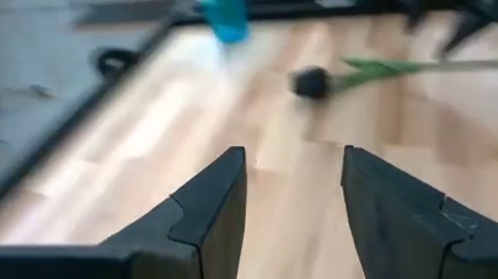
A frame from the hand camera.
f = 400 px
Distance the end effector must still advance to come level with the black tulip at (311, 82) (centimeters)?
34.5 centimeters

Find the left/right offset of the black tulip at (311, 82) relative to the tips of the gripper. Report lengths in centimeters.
right 5.0 centimeters

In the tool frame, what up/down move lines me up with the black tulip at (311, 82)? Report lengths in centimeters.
down 9.2 centimeters

